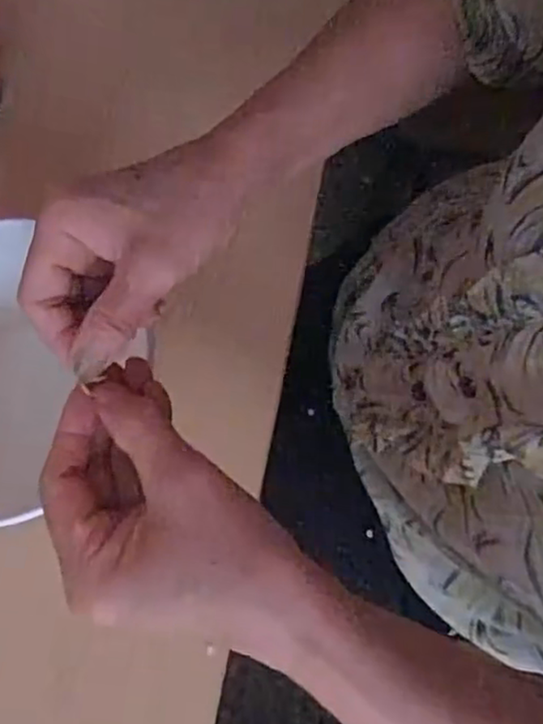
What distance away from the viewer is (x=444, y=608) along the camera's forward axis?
488 millimetres

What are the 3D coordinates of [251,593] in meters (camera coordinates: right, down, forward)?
(-0.010, 0.082, 0.272)

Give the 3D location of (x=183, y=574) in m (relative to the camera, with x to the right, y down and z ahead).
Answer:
(-0.036, 0.075, 0.267)

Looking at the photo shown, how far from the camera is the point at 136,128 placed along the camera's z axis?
0.710 meters

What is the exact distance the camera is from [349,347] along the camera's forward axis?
503 millimetres

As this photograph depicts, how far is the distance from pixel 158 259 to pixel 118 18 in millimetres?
497

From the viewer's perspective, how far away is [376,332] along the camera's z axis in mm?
485

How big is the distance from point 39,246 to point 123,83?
485 mm

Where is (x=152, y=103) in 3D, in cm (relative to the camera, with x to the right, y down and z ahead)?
(-14.1, -30.8, 69.8)

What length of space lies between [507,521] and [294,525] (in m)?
0.201

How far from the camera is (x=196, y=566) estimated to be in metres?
0.268

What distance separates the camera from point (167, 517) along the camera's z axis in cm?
27.0

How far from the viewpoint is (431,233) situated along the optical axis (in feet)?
1.573

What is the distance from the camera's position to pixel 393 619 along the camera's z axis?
0.300 metres

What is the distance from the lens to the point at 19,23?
0.593m
